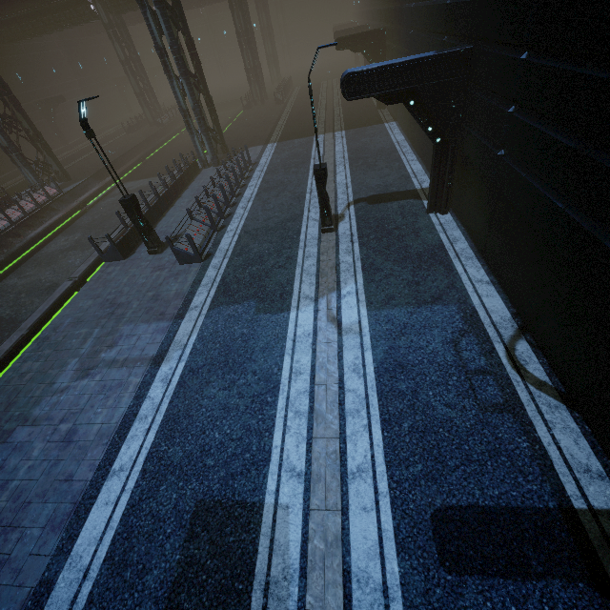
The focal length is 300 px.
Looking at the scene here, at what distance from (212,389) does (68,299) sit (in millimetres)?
10271

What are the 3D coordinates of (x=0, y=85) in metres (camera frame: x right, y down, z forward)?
(-20.66, -14.90, 20.69)

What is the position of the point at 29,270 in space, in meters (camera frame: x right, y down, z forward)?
(-15.31, -1.93, 16.92)

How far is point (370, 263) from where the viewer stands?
33.4 ft

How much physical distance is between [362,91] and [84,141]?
44730mm

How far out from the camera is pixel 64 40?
4097 cm

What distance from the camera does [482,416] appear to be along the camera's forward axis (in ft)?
19.7

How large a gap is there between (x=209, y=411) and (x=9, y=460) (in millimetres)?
4817

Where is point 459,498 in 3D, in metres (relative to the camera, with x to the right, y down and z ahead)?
(2.59, 3.25, 5.11)

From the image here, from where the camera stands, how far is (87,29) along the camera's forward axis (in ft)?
141

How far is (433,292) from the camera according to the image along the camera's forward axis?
872 centimetres

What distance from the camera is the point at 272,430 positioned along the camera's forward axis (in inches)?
258

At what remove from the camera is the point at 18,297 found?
14875 millimetres

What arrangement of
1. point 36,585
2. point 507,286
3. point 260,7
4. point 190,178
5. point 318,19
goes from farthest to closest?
point 318,19, point 260,7, point 190,178, point 507,286, point 36,585

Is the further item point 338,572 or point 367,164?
point 367,164

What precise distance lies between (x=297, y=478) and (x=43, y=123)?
51.3 meters

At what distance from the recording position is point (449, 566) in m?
4.54

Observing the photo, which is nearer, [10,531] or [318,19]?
[10,531]

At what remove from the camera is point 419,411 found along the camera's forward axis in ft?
20.7

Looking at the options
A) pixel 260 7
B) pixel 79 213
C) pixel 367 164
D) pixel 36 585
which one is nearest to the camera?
pixel 36 585

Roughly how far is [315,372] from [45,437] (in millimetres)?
6772

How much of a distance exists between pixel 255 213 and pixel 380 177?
6.40 meters

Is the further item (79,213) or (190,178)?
(79,213)
